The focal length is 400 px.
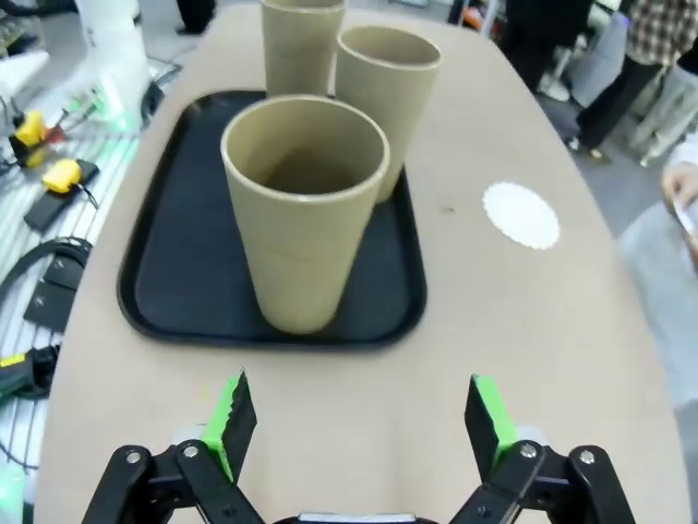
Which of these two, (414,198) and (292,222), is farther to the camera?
(414,198)

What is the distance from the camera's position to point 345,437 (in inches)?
10.60

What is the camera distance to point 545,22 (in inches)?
60.48

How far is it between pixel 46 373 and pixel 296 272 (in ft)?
1.213

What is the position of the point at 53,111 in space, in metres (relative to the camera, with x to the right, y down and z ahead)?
(-0.654, -0.363, 0.638)

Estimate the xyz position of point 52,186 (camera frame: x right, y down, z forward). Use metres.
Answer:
(-0.483, -0.147, 0.499)

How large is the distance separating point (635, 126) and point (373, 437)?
3693mm

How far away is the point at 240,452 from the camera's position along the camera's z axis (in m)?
0.118

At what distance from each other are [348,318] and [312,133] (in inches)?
5.93

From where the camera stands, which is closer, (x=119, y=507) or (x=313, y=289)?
(x=119, y=507)

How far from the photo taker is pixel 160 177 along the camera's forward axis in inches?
14.54

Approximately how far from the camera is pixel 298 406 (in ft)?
0.909

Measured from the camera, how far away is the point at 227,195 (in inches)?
14.68

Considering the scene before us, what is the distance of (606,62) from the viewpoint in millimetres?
2080

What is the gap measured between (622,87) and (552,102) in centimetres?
79.4

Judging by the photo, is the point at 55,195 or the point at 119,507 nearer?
the point at 119,507

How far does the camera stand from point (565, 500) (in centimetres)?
8.1

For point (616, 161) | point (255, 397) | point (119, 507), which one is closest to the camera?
point (119, 507)

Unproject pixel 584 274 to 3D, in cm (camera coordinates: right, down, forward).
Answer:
(25.9, -0.3, 38.9)

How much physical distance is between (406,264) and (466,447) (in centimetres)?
16.7

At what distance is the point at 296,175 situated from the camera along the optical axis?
26.1 cm

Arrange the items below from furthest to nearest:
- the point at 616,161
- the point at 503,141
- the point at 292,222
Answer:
the point at 616,161 > the point at 503,141 > the point at 292,222

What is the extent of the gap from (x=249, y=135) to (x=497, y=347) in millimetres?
260
